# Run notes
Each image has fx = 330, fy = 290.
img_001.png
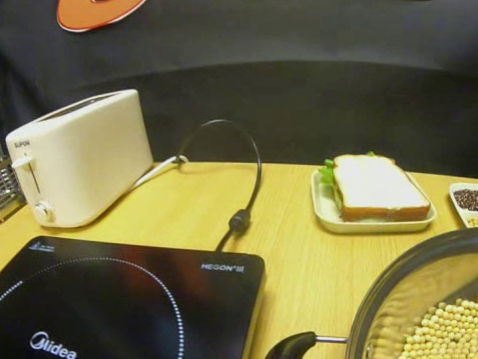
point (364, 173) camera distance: 37.2 centimetres
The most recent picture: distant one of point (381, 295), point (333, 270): point (333, 270)
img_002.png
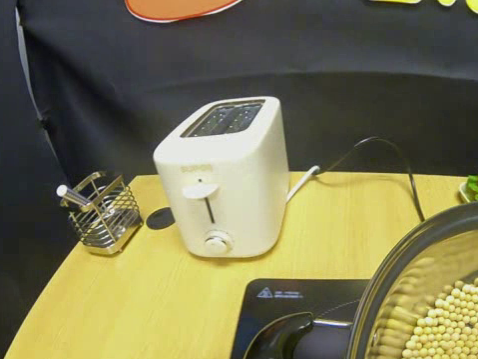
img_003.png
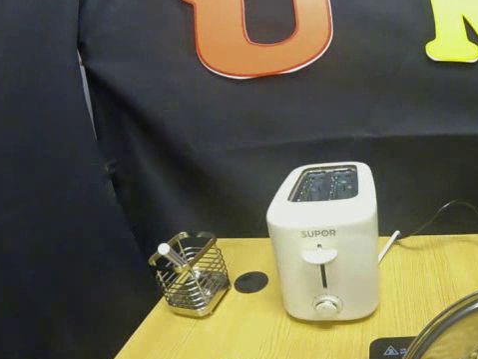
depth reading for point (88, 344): 53.4 centimetres
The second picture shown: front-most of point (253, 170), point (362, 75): point (253, 170)
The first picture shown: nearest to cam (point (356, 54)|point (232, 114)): point (356, 54)
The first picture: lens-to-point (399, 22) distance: 44.9 centimetres
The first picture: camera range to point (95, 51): 57.8 centimetres
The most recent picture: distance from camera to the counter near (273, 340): 31.9 centimetres
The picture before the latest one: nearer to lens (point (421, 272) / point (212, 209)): point (421, 272)
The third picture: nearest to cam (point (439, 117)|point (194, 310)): point (194, 310)
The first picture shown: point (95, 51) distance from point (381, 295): 70.1 centimetres
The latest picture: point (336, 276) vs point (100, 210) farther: point (100, 210)
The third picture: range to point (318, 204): 32.5 centimetres
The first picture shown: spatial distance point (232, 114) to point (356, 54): 25.3 centimetres
